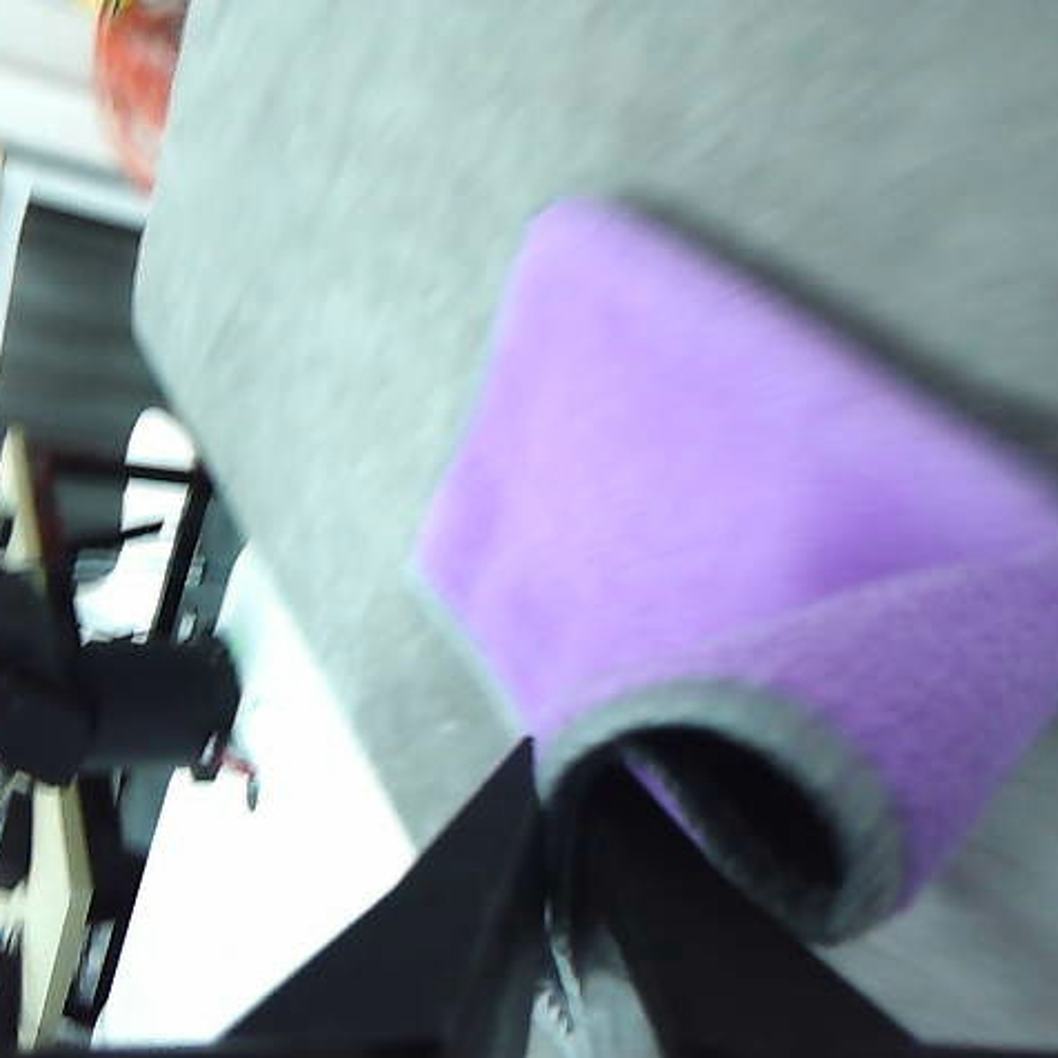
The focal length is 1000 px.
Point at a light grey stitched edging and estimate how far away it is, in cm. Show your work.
Location: (745, 716)
Edges: (590, 709), (904, 876)
Apparent span = sqrt((904 - 590)**2 + (876 - 709)**2) = 356 px
True span ~ 3.3 cm
Depth = focal length * true span / apparent span = 1000 * 3.3 / 356 = 9.3 cm
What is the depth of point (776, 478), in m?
0.180
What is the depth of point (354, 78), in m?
0.416
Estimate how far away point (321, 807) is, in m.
0.366
